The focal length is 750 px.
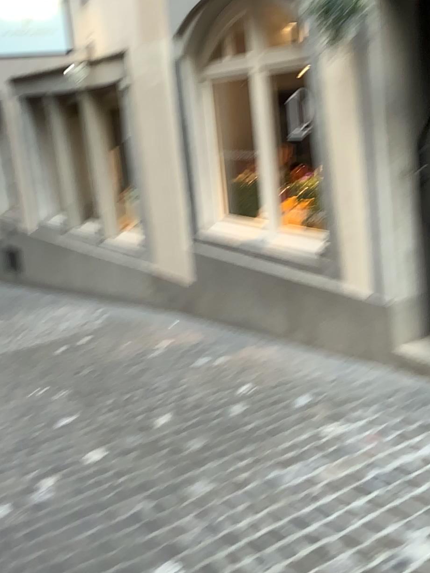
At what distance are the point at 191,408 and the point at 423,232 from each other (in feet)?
5.30

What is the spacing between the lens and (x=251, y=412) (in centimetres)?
397

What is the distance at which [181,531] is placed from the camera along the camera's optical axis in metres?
2.92

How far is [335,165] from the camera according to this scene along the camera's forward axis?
14.4 ft

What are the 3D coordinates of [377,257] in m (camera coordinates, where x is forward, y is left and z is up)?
(4.20, -0.91, 0.16)

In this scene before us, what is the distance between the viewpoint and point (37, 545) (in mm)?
3002

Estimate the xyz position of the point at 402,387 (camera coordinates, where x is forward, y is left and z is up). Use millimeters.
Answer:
(3892, -963, -516)

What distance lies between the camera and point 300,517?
2.86 metres

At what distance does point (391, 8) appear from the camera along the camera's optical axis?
12.7 feet

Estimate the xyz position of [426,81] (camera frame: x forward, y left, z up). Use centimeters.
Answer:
(387, -111, 107)

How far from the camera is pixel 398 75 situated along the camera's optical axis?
3915 millimetres

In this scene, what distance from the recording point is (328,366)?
453cm

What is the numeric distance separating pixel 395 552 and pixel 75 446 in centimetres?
192

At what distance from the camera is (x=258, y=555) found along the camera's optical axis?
2.66 m
